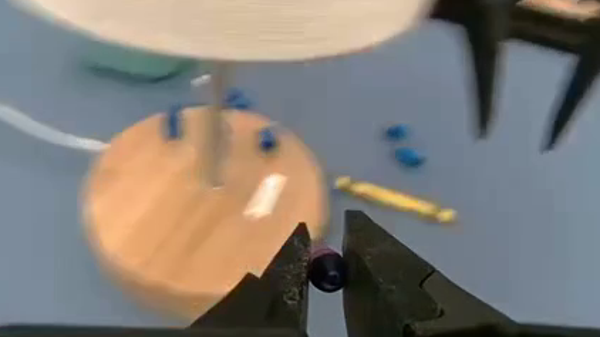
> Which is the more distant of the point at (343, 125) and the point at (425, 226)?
point at (343, 125)
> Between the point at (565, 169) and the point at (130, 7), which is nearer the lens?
point at (130, 7)
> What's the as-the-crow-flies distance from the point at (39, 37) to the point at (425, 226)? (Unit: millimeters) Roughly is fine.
360
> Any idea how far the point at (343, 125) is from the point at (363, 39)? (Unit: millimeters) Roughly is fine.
243
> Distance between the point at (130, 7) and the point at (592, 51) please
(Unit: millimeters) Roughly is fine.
209
